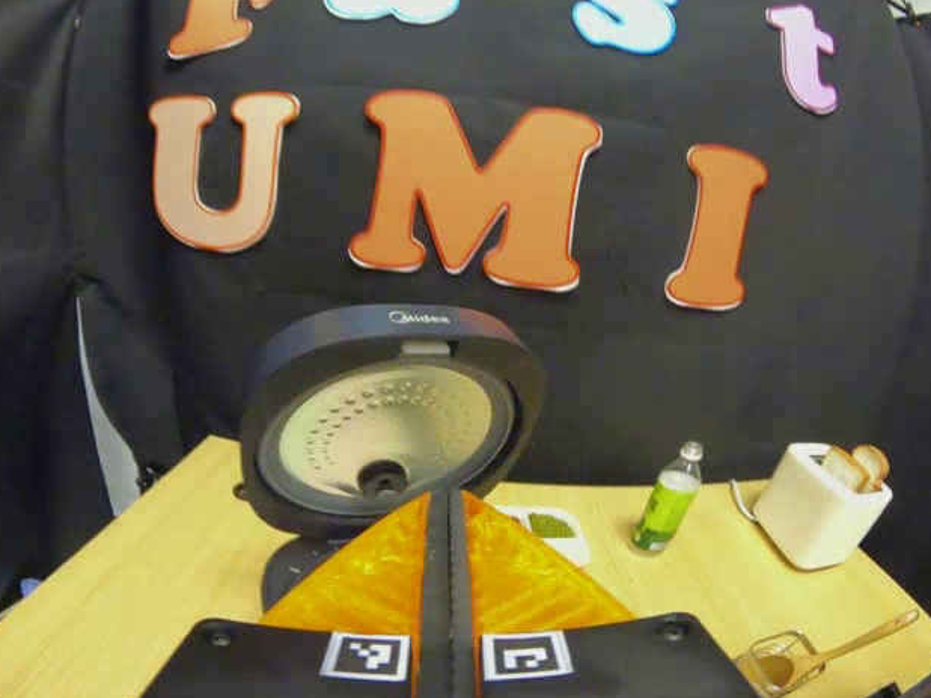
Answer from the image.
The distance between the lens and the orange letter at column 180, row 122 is 0.743m.
